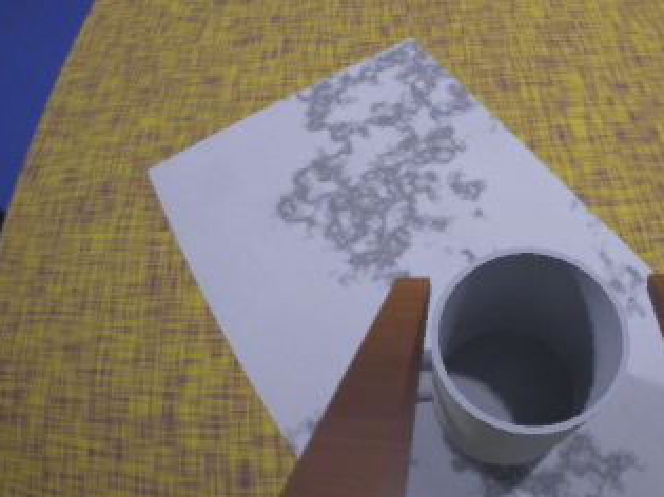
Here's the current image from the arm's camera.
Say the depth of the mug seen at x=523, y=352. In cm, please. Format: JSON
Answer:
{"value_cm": 30.5}
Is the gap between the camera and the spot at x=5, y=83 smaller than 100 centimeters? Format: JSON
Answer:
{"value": false}
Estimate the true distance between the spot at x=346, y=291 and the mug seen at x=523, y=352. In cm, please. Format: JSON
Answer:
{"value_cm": 10.9}
